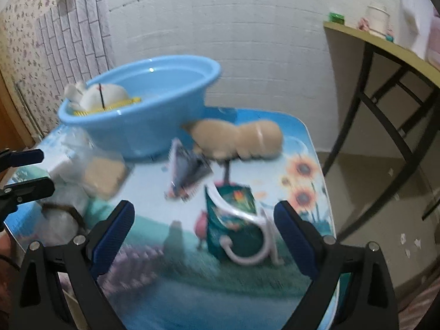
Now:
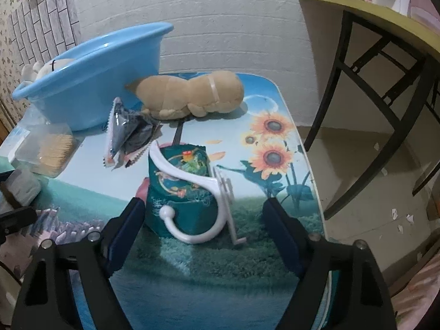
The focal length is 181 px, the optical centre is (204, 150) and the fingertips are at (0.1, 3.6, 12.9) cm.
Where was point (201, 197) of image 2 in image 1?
[251, 230]
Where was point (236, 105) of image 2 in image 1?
[277, 152]
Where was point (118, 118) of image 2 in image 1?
[180, 159]
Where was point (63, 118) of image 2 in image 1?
[115, 146]
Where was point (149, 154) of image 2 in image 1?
[207, 193]
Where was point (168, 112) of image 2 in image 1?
[220, 154]
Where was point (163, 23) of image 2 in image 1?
[205, 57]
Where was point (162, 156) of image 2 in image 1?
[220, 196]
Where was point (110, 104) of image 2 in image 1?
[166, 141]
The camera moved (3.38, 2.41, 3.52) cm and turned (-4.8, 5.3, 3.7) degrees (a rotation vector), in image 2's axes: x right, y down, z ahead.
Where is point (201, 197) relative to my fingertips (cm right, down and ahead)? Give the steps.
Match in image 1: (251, 230)
Lens distortion: too large to triangulate
Depth by eye ≈ 12.0 cm
Right of the camera = (x - centre x) · depth / focal length = (201 - 204) · 12.0 / 181 = -0.2 cm
Down from the camera = (y - centre y) · depth / focal length = (197 - 150) · 12.0 / 181 = 3.1 cm
From the fingertips = (right, down, depth) - fingertips = (-0.2, 3.1, 12.0) - (0.1, 3.6, 12.9) = (-0.3, -0.5, -0.9) cm
Between the fingers? yes
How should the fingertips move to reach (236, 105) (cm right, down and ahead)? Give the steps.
Match in image 1: (277, 152)
Lens distortion: small
Without the rotation = (277, 152) rotated by (4.8, -5.3, -3.7) degrees = (258, 133)
Disparity in y = 133 - 105 = 28 px
Pixels from centre = 133 - 150 = -17 px
Depth = (focal length · move down - pixels from centre · move ahead) / disparity = (181 · 2.41 - (-17) · 3.52) / 28 = (436.21 - (-59.84)) / 28 = 496.05 / 28 = 17.7 cm
Right of the camera ≈ 3.3 cm
Down from the camera ≈ -4.5 cm
From the fingertips = (right, down, depth) - fingertips = (3.3, -4.5, 17.7) - (0.1, 3.6, 12.9) = (3.2, -8.1, 4.8) cm
Between the fingers? no
